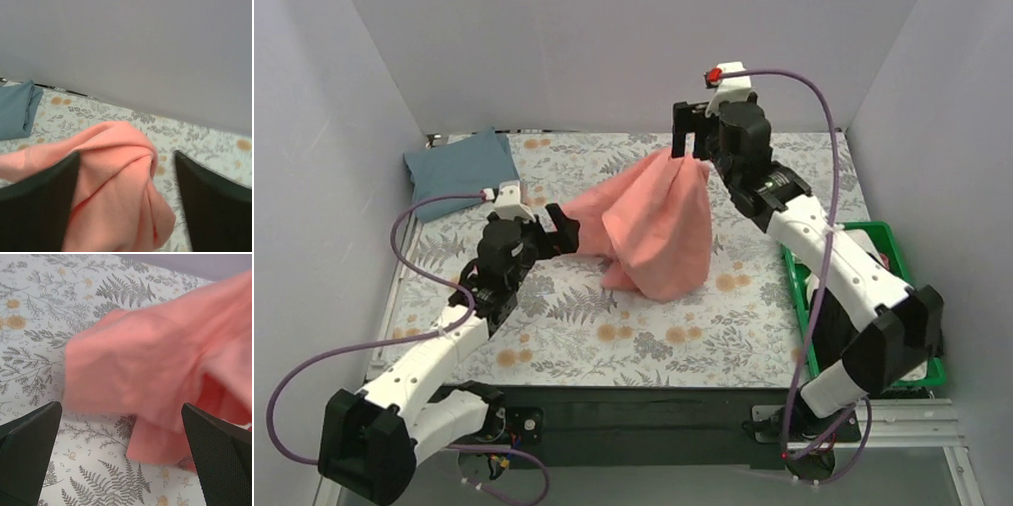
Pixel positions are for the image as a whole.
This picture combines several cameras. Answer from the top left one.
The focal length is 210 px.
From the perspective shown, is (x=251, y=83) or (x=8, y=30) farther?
(x=8, y=30)

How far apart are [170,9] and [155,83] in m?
0.203

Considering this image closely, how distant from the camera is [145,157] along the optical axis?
0.474ft

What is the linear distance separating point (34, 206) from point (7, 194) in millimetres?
10

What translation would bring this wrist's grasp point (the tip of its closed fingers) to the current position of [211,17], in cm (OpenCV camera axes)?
(16.8, -23.5, 25.2)

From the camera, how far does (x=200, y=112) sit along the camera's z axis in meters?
0.609

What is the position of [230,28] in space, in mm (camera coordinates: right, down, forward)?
(207, -194, 406)

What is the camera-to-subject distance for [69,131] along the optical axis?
2.088 ft

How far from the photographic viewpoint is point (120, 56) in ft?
1.813

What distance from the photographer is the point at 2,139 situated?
2.035ft

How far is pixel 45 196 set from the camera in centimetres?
8.3

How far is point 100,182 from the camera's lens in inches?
5.37

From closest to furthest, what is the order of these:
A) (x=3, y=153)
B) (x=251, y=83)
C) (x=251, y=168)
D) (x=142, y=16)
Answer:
(x=142, y=16) < (x=251, y=83) < (x=251, y=168) < (x=3, y=153)

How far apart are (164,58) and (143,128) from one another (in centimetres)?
21.6

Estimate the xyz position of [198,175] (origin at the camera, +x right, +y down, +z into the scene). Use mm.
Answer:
(33, 23, 95)

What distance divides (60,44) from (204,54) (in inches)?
15.70

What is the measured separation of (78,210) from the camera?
0.132 meters

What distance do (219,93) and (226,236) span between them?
0.526m

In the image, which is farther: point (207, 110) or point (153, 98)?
point (153, 98)

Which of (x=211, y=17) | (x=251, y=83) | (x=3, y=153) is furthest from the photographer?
(x=3, y=153)

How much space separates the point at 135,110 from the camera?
67.3 cm

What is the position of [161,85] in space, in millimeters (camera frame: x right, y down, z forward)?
(100, -115, 581)

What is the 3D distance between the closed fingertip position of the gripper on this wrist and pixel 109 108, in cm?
54.3

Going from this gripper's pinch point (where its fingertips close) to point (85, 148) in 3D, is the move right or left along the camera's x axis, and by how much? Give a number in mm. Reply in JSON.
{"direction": "left", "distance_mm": 29}

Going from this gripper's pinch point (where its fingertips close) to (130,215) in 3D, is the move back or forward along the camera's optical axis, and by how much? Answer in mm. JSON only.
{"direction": "back", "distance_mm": 20}

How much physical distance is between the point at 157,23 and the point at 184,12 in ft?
0.202

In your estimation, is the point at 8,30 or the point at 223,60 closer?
the point at 223,60
